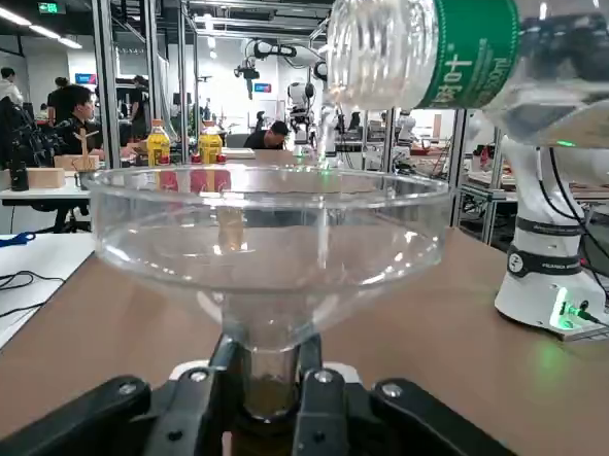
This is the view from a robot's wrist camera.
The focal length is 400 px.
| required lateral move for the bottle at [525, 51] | right |
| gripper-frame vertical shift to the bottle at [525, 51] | up by 129 mm |
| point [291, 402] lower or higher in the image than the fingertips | lower |
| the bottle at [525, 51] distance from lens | 209 mm |
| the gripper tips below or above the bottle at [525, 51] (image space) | below |
